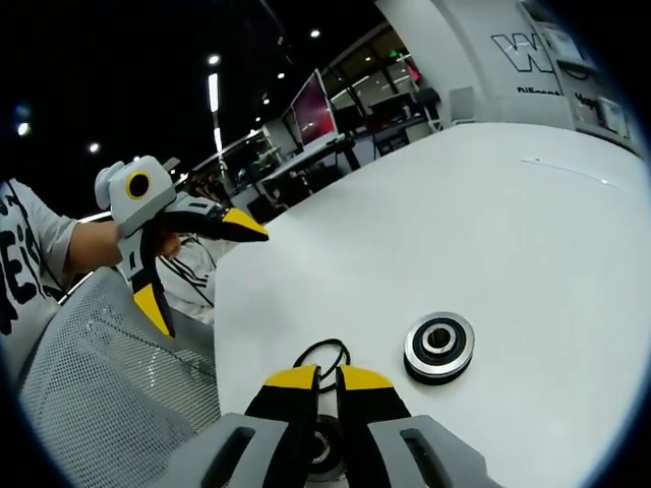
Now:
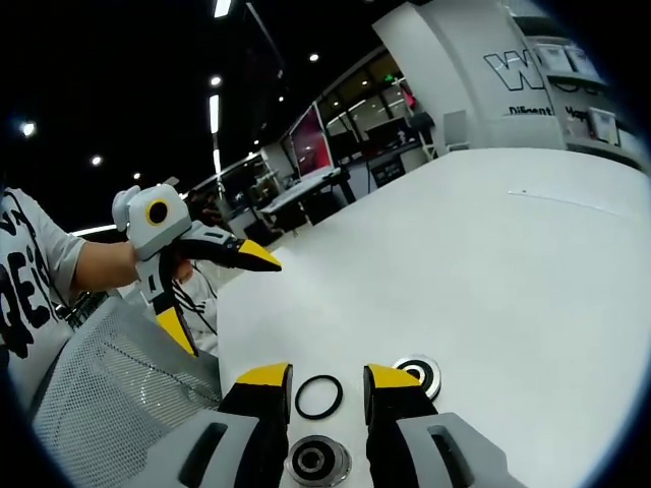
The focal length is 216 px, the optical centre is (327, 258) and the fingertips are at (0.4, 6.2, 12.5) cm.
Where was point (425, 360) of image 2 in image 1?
[455, 319]
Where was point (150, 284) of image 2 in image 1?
[130, 261]
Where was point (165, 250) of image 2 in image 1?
[148, 225]
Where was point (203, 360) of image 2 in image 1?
[202, 337]
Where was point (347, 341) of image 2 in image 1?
[354, 305]
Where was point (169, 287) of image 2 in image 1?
[150, 263]
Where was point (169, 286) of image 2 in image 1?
[150, 262]
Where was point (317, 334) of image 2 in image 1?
[320, 300]
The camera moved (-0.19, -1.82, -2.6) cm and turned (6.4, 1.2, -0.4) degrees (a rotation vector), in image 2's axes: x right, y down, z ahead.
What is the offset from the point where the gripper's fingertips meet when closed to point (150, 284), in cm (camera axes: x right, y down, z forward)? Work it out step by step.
Same point in image 1: (130, 261)
Lens distortion: too large to triangulate
Estimated depth ~ 15.9 cm
Right of the camera ~ -17.6 cm
Down from the camera ~ 2.5 cm
From the fingertips = (right, down, depth) - fingertips = (-17.6, 2.5, 15.9) - (0.4, 6.2, 12.5) = (-18.0, -3.7, 3.4) cm
Between the fingers? no
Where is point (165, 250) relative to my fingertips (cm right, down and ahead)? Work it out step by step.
Same point in image 1: (148, 225)
Lens distortion: too large to triangulate
Estimated depth ~ 19.5 cm
Right of the camera ~ -18.5 cm
Down from the camera ~ -0.9 cm
From the fingertips = (right, down, depth) - fingertips = (-18.5, -0.9, 19.5) - (0.4, 6.2, 12.5) = (-18.9, -7.1, 7.0) cm
Between the fingers? no
